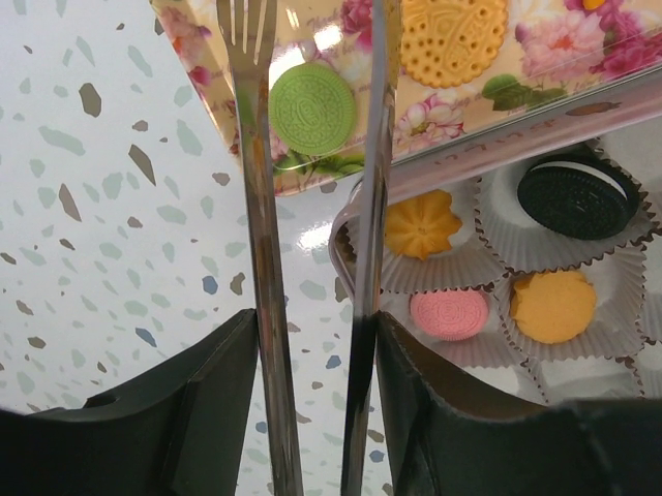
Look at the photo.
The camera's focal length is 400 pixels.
Question: Scanning the image from left to right, is the black sandwich cookie at 578,197 passed before the green cookie at 312,109?
Answer: no

Question: To keep a tool well away from the pink cookie at 450,315, on which side of the black sandwich cookie at 578,197 should it wait, right or left in the image?
Answer: right

Question: Copying the photo's arrangement of the green cookie at 312,109 and the pink cookie at 450,315 onto a shelf, which side would the pink cookie at 450,315 occupy, left or right?
Answer: right

Question: Reading the photo row by row from the top, which of the black sandwich cookie at 578,197 or the pink cookie at 450,315 would you reach first?
Answer: the black sandwich cookie

Question: With pixel columns counted from the left edge, is the centre column minus the floral tray at 445,115's column positive or negative?
Answer: negative

